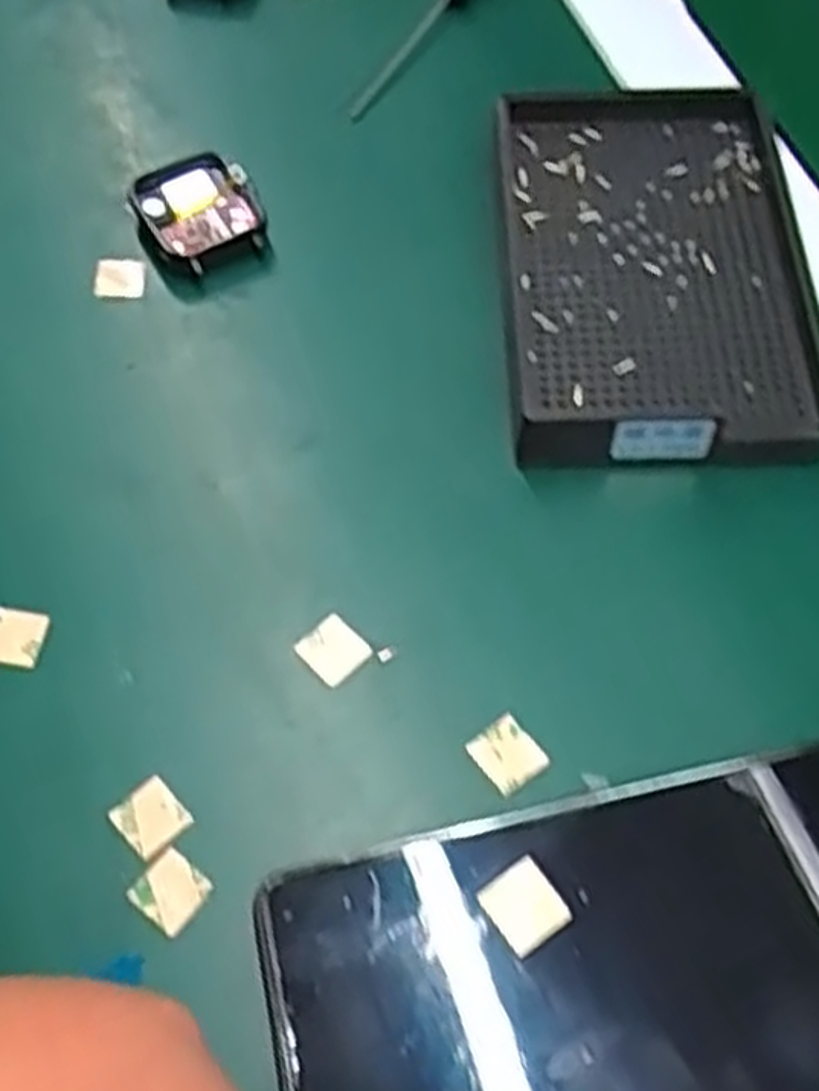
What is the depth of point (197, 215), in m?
0.373
